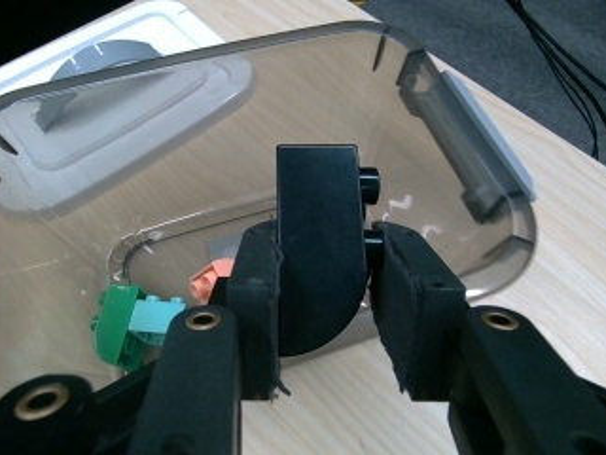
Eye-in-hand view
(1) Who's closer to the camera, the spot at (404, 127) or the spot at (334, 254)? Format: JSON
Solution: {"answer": "spot at (334, 254)"}
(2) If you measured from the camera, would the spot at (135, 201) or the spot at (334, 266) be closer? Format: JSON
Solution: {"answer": "spot at (334, 266)"}
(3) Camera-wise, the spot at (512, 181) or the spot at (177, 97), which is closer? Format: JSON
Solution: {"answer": "spot at (512, 181)"}
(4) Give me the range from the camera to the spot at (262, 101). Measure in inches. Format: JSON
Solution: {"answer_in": 9.7}
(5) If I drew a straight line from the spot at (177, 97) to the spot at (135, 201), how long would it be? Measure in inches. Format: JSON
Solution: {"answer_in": 4.8}
